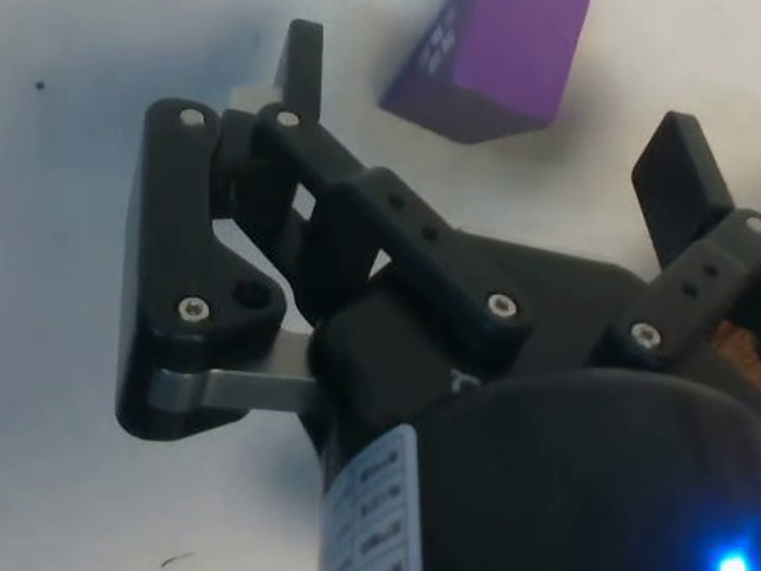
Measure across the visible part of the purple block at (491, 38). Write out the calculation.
Physical span ≈ 3.4 cm
Endpoints: (441, 12), (566, 77)
Span in the image = √((566 − 441)² + (77 − 12)²) = 141 px
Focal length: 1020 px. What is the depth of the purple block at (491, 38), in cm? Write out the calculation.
Distance = focal length × physical span ÷ span in the image = 1020 × 3.4 ÷ 141 = 24.6 cm
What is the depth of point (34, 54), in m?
0.262
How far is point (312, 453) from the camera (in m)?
0.372
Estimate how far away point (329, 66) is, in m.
0.266
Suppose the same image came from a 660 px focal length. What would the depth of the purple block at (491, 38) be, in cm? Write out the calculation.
Distance = focal length × physical span ÷ span in the image = 660 × 3.4 ÷ 141 = 15.9 cm
